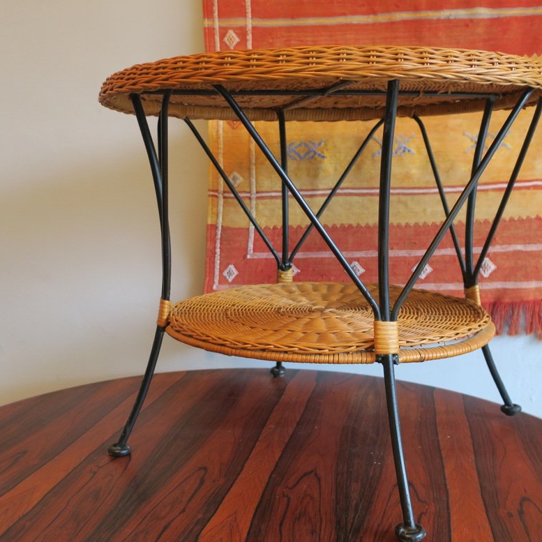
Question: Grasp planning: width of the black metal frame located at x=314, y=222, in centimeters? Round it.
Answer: 53cm

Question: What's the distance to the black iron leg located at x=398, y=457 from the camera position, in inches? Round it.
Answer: 40in

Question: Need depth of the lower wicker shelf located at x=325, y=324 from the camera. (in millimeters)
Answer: 1185mm

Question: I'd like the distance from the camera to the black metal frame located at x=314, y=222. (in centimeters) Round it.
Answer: 105cm

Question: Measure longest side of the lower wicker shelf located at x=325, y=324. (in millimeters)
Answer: 414mm

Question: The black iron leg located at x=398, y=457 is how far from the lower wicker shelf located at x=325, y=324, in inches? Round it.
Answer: 9in

